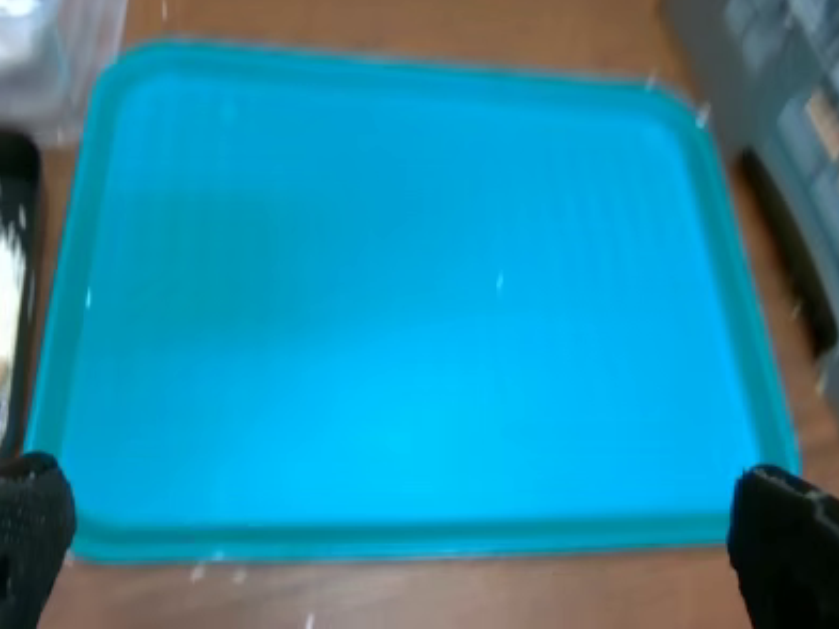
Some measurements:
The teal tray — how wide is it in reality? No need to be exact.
around 41 centimetres
